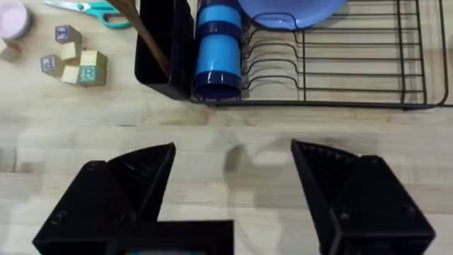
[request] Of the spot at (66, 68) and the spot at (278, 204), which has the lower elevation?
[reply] It's the spot at (278, 204).
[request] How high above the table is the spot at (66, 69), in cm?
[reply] Its height is 2.9 centimeters.
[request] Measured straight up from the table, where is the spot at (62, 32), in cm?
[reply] Its height is 3.2 centimeters.
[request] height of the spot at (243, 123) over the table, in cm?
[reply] It's 0.0 centimeters up.
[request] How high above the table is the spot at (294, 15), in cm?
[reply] It's 3.8 centimeters up.
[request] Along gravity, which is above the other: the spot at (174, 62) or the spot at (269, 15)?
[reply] The spot at (174, 62) is higher.
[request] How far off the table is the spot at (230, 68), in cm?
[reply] It's 8.6 centimeters up.
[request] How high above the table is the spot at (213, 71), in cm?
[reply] It's 9.5 centimeters up.
